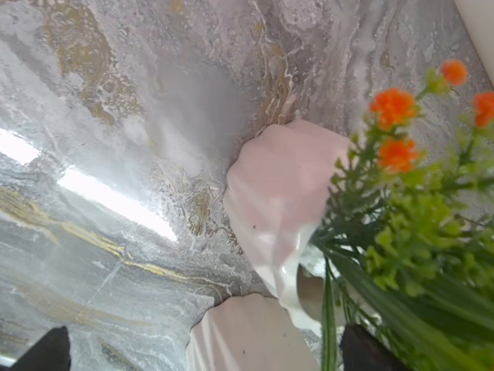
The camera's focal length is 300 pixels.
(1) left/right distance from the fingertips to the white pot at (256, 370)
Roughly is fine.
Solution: 3 cm right
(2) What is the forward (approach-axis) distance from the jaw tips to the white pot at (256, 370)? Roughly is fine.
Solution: 5 cm
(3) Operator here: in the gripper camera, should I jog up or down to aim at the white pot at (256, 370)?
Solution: down
